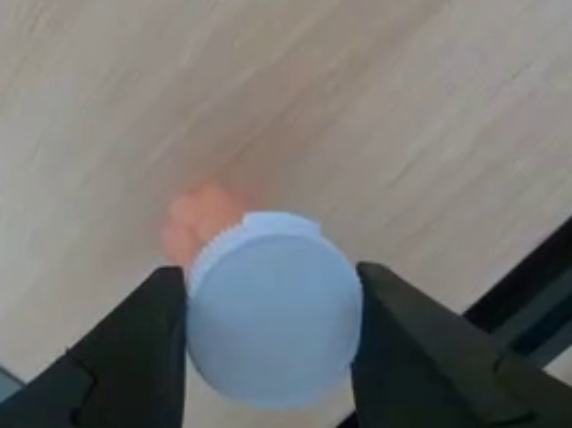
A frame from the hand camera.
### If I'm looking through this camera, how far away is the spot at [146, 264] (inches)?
6.7

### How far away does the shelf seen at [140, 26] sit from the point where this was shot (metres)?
0.147

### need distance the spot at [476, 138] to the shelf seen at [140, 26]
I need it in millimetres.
76

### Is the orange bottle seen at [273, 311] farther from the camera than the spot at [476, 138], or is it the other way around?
spot at [476, 138]

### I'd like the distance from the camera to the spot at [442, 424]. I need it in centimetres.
7.5

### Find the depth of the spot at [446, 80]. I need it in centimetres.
15.0

